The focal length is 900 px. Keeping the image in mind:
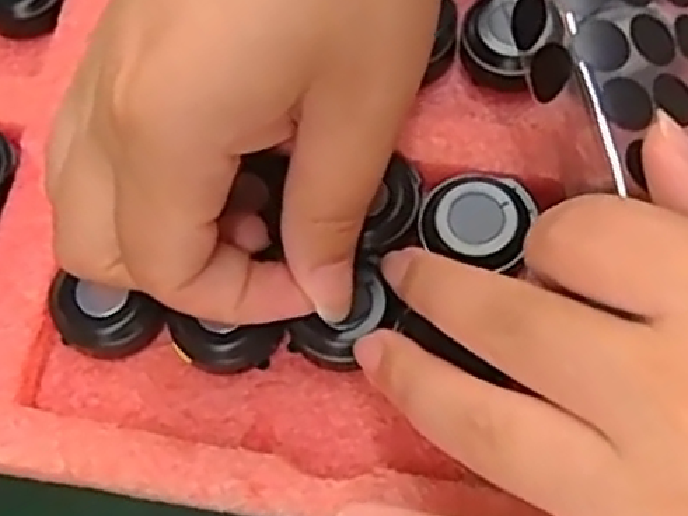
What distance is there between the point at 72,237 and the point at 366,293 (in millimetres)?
73

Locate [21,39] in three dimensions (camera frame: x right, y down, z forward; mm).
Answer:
(-99, -67, 284)

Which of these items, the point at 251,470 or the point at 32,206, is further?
the point at 32,206

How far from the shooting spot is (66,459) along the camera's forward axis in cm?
21.4

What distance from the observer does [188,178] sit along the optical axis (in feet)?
0.611

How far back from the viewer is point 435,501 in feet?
0.666

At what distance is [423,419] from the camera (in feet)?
0.634

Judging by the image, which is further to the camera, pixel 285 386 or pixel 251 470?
pixel 285 386

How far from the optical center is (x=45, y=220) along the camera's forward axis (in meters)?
0.248

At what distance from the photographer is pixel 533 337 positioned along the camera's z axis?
0.181m

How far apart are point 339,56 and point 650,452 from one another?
9.6 centimetres

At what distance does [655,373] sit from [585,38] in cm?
8.9

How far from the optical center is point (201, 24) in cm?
17.4

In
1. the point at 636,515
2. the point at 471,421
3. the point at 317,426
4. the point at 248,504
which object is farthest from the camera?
the point at 317,426

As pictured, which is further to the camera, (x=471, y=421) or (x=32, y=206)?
(x=32, y=206)

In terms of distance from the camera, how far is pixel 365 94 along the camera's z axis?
0.189 metres

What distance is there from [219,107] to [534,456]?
0.092 metres

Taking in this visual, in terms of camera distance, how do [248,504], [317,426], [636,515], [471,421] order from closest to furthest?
1. [636,515]
2. [471,421]
3. [248,504]
4. [317,426]

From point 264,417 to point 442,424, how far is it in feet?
0.195

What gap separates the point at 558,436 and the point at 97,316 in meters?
0.122

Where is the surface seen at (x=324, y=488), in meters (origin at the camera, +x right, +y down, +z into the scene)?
(-0.005, 0.054, 0.207)

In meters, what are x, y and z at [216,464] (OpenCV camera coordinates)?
(-0.030, 0.049, 0.211)

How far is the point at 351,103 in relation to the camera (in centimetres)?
18.9
